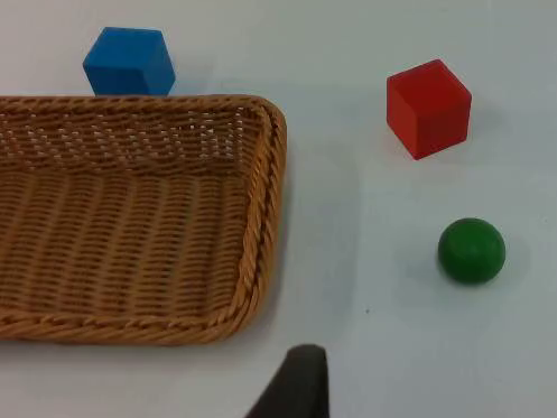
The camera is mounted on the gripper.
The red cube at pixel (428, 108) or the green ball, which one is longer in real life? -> The red cube
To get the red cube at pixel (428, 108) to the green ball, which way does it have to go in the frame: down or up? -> Down
